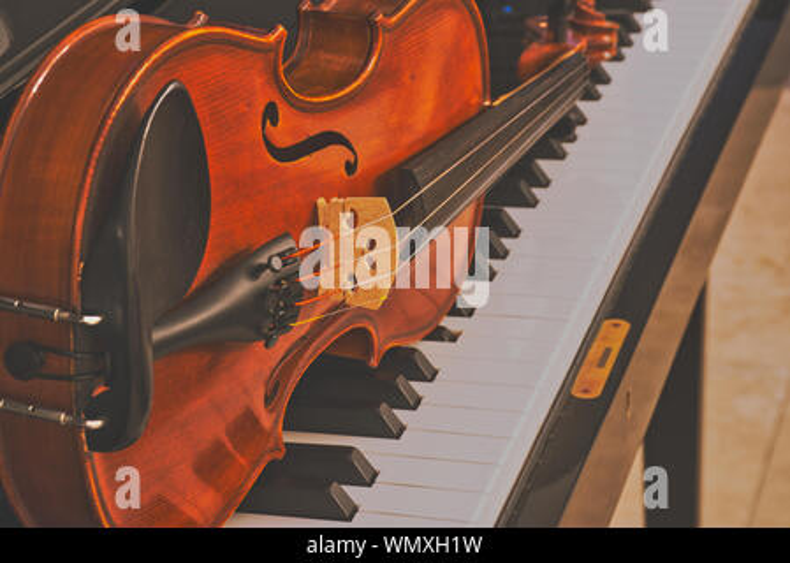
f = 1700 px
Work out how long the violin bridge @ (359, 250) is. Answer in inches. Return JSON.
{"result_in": 1.8}

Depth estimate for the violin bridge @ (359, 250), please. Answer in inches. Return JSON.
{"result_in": 27.5}

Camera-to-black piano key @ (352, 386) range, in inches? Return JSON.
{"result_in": 29.0}

